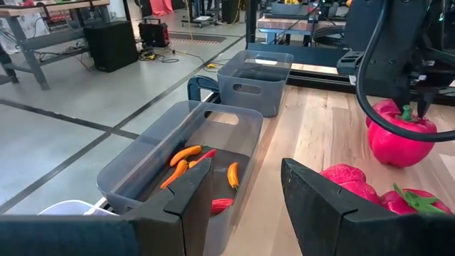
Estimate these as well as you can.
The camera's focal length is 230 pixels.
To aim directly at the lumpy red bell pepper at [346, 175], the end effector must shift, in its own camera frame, down.
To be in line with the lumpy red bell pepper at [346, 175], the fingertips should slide 12 cm right.
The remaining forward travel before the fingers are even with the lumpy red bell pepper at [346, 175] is 13 cm.
